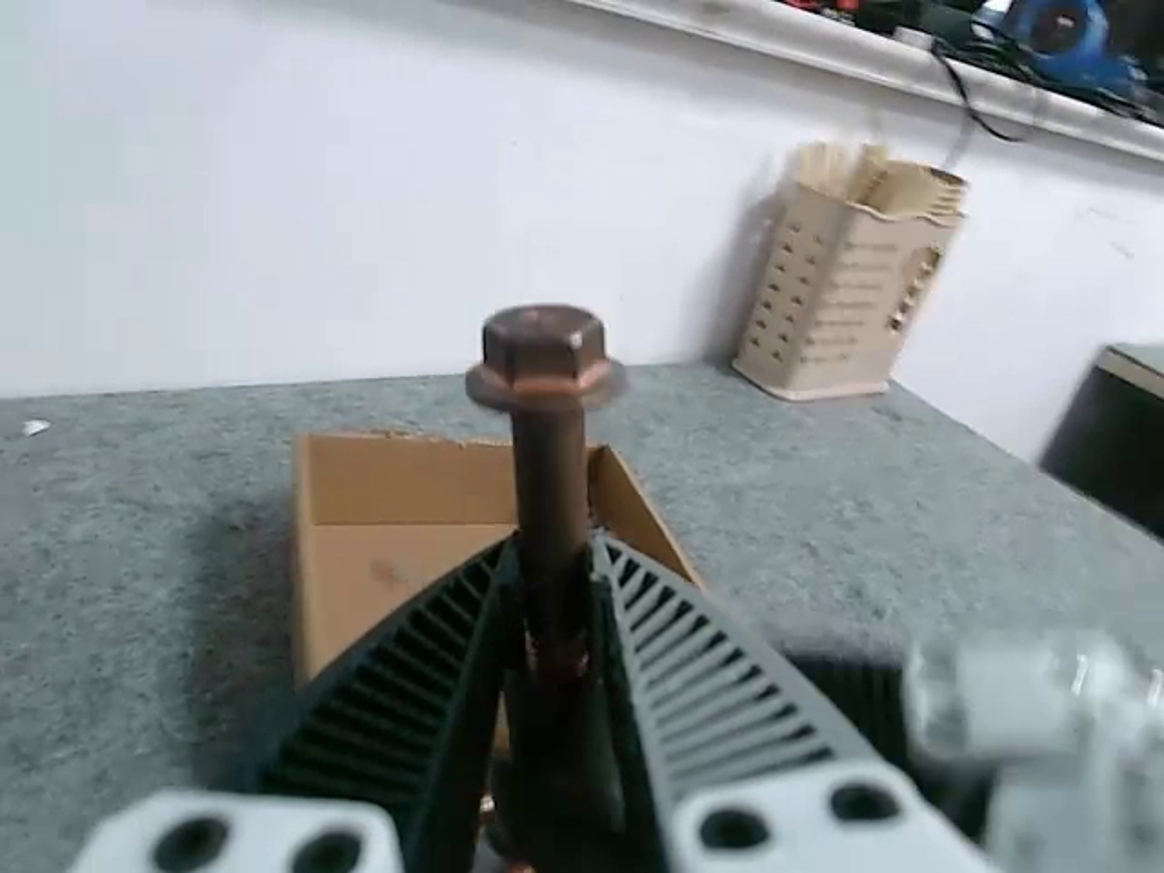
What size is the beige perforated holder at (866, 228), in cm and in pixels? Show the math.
Real size: about 19.8 cm
Opposite edges: (816, 396), (887, 161)
Apparent size = sqrt((887 - 816)^2 + (396 - 161)^2) = 245 px
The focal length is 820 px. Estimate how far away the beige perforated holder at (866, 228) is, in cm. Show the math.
Distance from the camera = focal length * real size / apparent size = 820 * 19.8 / 245 = 66.3 cm
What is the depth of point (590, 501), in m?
0.430
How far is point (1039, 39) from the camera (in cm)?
91.3
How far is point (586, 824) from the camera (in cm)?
12.9
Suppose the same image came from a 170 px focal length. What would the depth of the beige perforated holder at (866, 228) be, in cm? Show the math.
Distance from the camera = focal length * real size / apparent size = 170 * 19.8 / 245 = 13.7 cm
